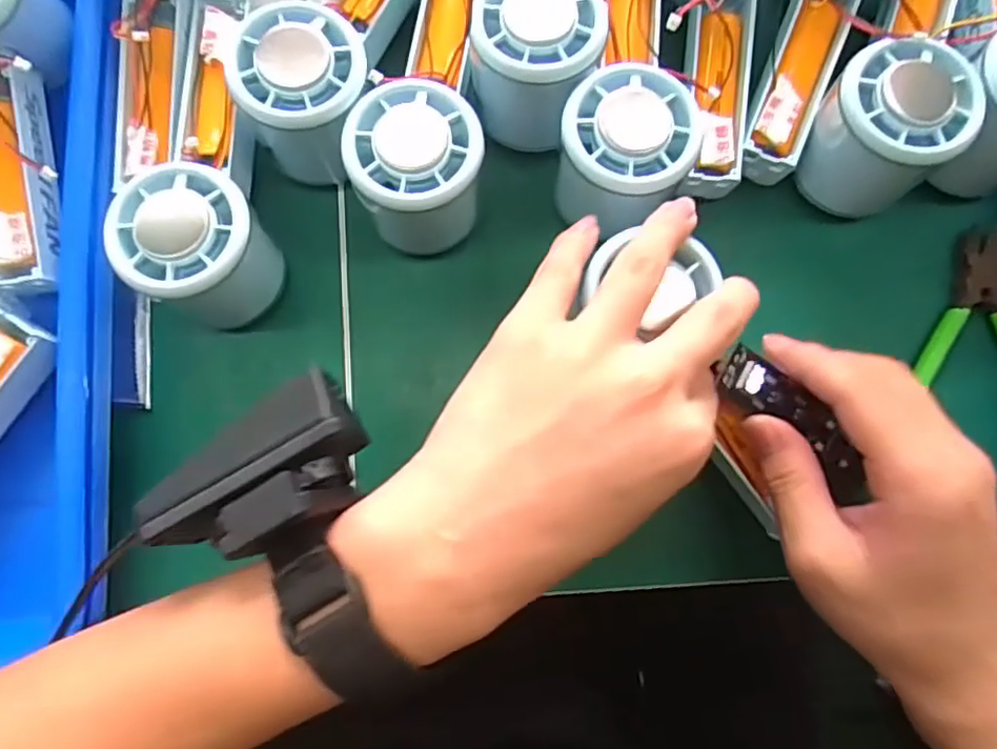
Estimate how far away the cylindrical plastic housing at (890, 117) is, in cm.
29.4
